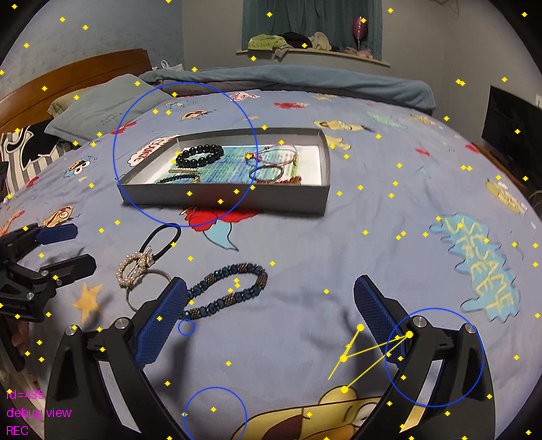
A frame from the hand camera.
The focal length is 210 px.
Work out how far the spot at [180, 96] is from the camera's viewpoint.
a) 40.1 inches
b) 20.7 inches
a
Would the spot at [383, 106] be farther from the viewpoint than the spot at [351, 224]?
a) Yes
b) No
a
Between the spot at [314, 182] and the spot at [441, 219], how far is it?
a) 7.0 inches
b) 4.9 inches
a
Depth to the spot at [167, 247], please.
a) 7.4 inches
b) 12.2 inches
a
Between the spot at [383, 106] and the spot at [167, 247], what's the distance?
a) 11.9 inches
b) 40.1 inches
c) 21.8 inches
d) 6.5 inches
b
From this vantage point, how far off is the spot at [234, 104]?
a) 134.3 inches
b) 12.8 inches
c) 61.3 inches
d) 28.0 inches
d
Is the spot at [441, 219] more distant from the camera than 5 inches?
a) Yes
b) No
a
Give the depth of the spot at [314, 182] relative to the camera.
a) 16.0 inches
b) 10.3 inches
b
